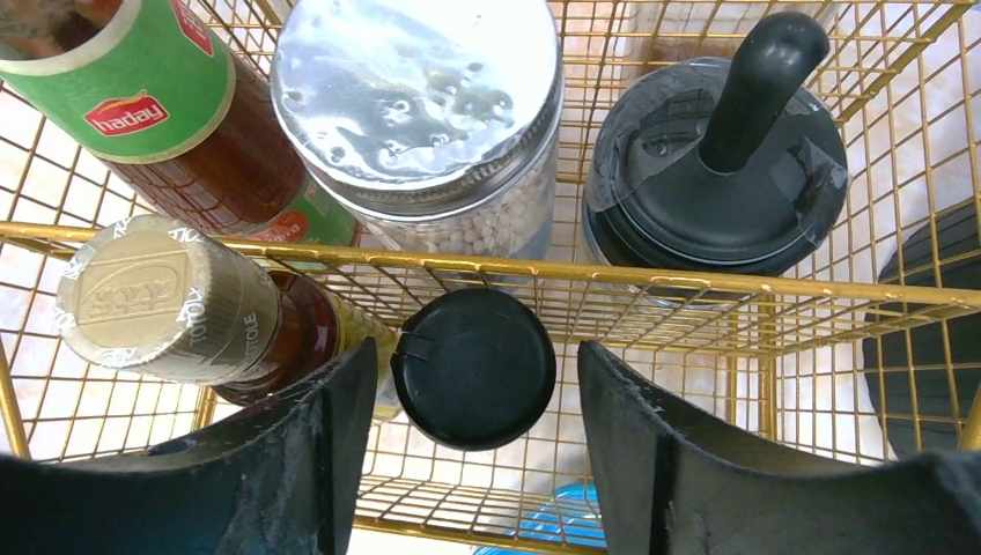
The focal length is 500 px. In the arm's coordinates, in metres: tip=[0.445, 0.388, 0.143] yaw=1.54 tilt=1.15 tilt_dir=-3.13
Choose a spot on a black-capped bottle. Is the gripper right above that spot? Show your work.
Black-capped bottle: at (474, 347)
Spot straight below the gripper: (477, 349)
Gap right in the picture ≈ 0.001 m
Gap up in the picture ≈ -0.003 m
Picture right, in the arm's axes = (cos(yaw), sin(yaw)) = (cos(1.54), sin(1.54)) = (0.031, 1.000)
Picture up, in the arm's axes = (-sin(yaw), cos(yaw)) = (-1.000, 0.031)
Move = gap right × picture right + gap up × picture up = 0.001 × (0.031, 1.000) + (-0.003) × (-1.000, 0.031) = (0.003, 0.001) m
Target = tip + move = (0.445, 0.388) + (0.003, 0.001) = (0.448, 0.389) m
Length of the move = √(0.003² + 0.001²) = 0.003 m
Lined up (within 0.02 m)? 0.003 < 0.02, so yes
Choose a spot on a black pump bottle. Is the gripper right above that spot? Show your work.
Black pump bottle: at (717, 174)
Spot straight below the gripper: (477, 349)
Gap right in the picture ≈ 0.061 m
Gap up in the picture ≈ 0.036 m
Picture right, in the arm's axes = (cos(yaw), sin(yaw)) = (cos(1.54), sin(1.54)) = (0.031, 1.000)
Picture up, in the arm's axes = (-sin(yaw), cos(yaw)) = (-1.000, 0.031)
Move = gap right × picture right + gap up × picture up = 0.061 × (0.031, 1.000) + 0.036 × (-1.000, 0.031) = (-0.034, 0.062) m
Target = tip + move = (0.445, 0.388) + (-0.034, 0.062) = (0.411, 0.450) m
Length of the move = √((-0.034)² + 0.062²) = 0.071 m
Lined up (within 0.02 m)? 0.071 ≥ 0.02, so no
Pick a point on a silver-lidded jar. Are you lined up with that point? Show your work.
Silver-lidded jar: at (417, 104)
Spot straight below the gripper: (477, 349)
Gap right in the picture ≈ -0.004 m
Gap up in the picture ≈ 0.035 m
Picture right, in the arm's axes = (cos(yaw), sin(yaw)) = (cos(1.54), sin(1.54)) = (0.031, 1.000)
Picture up, in the arm's axes = (-sin(yaw), cos(yaw)) = (-1.000, 0.031)
Move = gap right × picture right + gap up × picture up = -0.004 × (0.031, 1.000) + 0.035 × (-1.000, 0.031) = (-0.035, -0.003) m
Target = tip + move = (0.445, 0.388) + (-0.035, -0.003) = (0.410, 0.385) m
Length of the move = √((-0.035)² + (-0.003)²) = 0.035 m
Lined up (within 0.02 m)? 0.035 ≥ 0.02, so no
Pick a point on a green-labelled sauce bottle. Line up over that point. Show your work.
Green-labelled sauce bottle: at (174, 104)
Spot straight below the gripper: (477, 349)
Gap right in the picture ≈ -0.062 m
Gap up in the picture ≈ 0.047 m
Picture right, in the arm's axes = (cos(yaw), sin(yaw)) = (cos(1.54), sin(1.54)) = (0.031, 1.000)
Picture up, in the arm's axes = (-sin(yaw), cos(yaw)) = (-1.000, 0.031)
Move = gap right × picture right + gap up × picture up = -0.062 × (0.031, 1.000) + 0.047 × (-1.000, 0.031) = (-0.049, -0.061) m
Target = tip + move = (0.445, 0.388) + (-0.049, -0.061) = (0.396, 0.327) m
Length of the move = √((-0.049)² + (-0.061)²) = 0.078 m
Lined up to begin with (within 0.02 m)? 0.078 ≥ 0.02, so no
